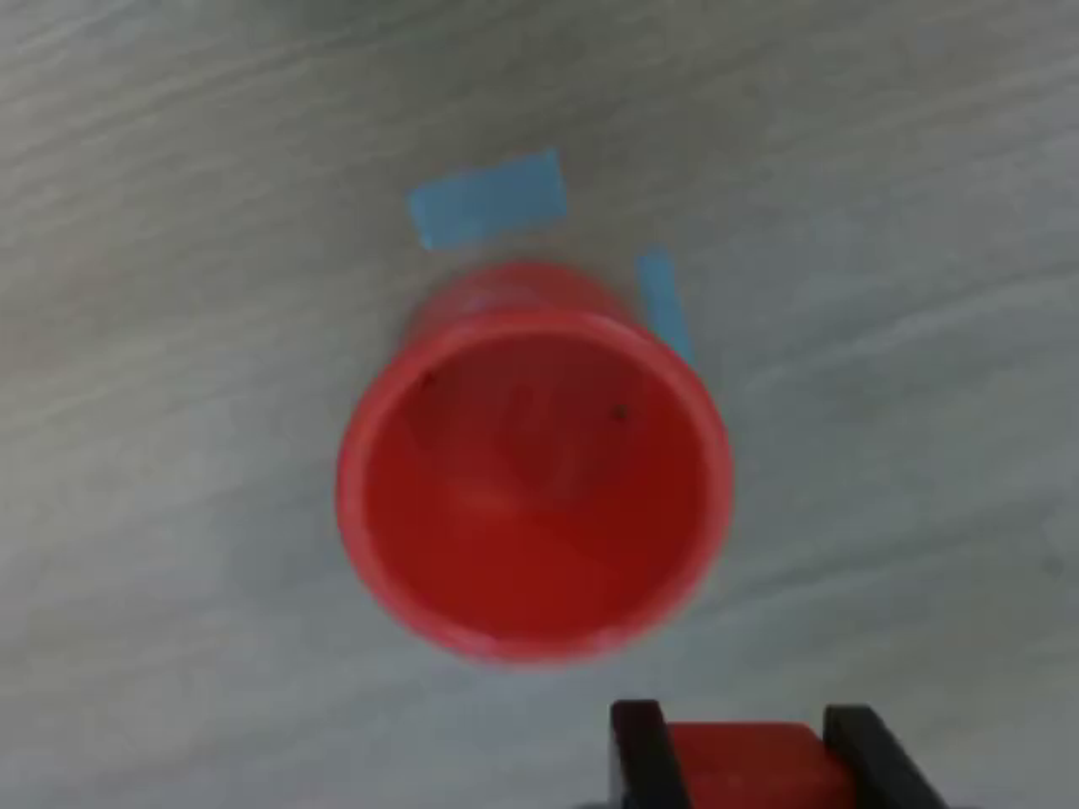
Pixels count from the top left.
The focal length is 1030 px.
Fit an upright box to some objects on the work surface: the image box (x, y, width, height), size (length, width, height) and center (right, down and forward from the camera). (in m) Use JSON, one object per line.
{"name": "red cup", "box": [336, 263, 397, 399], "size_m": [0.092, 0.091, 0.075], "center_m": [-0.003, 0.008, 0.281]}

